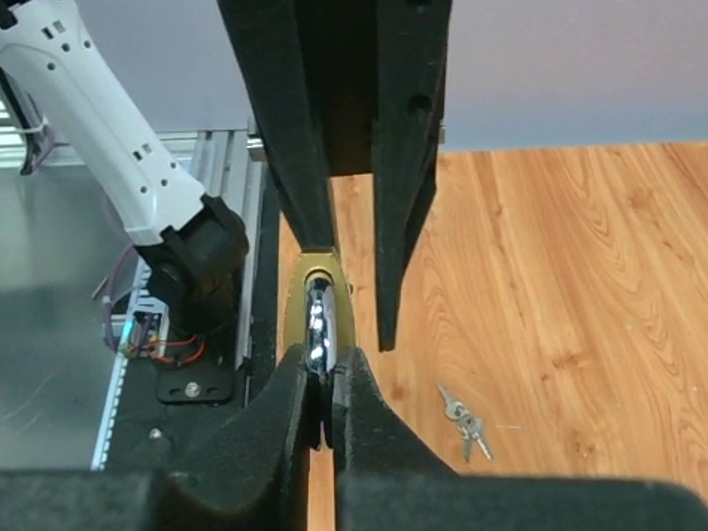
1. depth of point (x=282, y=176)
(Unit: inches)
about 8.3 in
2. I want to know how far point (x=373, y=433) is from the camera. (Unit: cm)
about 9.1 cm
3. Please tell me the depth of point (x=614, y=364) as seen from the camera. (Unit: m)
about 0.615 m
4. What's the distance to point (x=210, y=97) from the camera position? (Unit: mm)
about 821 mm
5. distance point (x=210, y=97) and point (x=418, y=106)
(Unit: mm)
about 671 mm
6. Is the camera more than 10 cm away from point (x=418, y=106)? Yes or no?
yes
